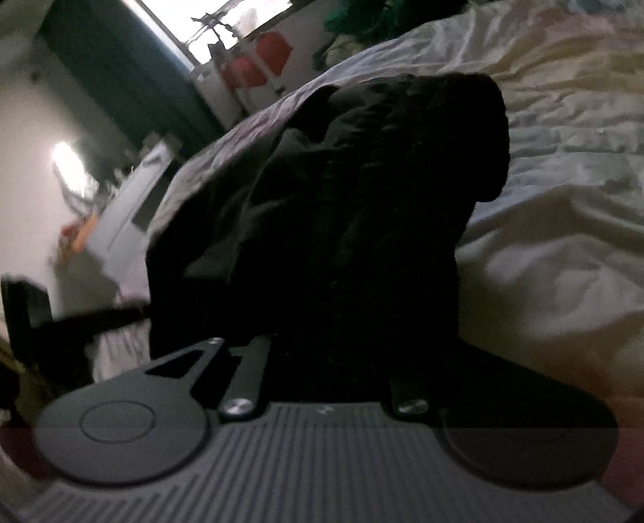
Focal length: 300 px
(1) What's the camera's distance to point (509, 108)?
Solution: 26.9 centimetres
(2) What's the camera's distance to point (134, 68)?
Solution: 148.9 centimetres
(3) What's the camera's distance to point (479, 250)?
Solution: 19.2 centimetres
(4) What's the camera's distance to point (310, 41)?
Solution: 143.8 centimetres
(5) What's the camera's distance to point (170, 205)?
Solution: 72.6 centimetres
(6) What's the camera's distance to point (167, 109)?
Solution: 175.6 centimetres
